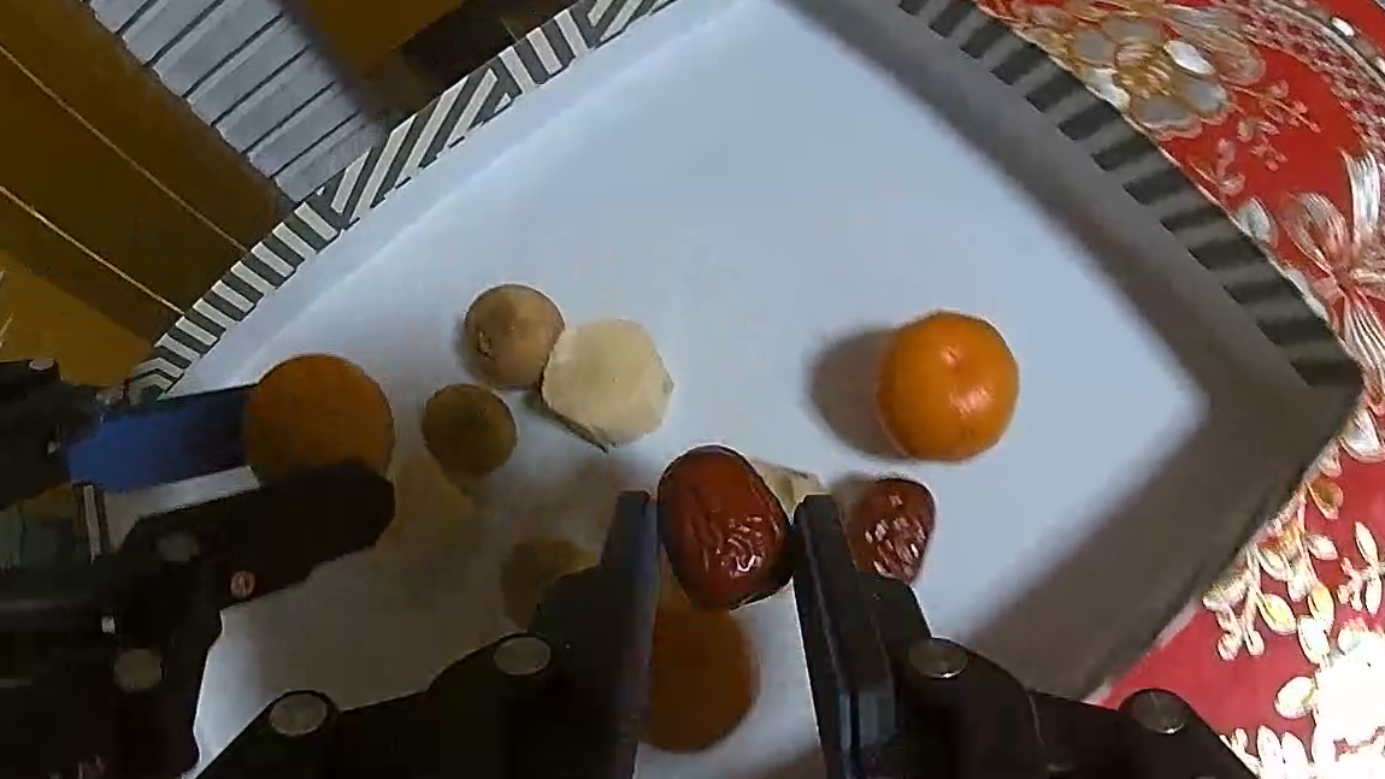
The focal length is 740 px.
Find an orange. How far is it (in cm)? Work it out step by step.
Pixel: (946, 382)
Endpoints: (942, 460), (952, 314)
Apparent size = √((952 - 942)² + (460 - 314)²) = 146 px
Actual size ≈ 3.1 cm
Distance from the camera = focal length × actual size / apparent size = 740 × 3.1 / 146 = 15.7 cm
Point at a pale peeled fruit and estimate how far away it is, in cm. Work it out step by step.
Pixel: (605, 382)
Endpoints: (556, 343), (664, 414)
Apparent size = √((664 - 556)² + (414 - 343)²) = 129 px
Actual size ≈ 3.2 cm
Distance from the camera = focal length × actual size / apparent size = 740 × 3.2 / 129 = 18.4 cm
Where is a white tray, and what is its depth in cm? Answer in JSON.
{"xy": [805, 158], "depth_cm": 20.9}
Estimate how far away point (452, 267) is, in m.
0.224
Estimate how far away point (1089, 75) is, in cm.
20.1
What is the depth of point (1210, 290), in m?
0.146
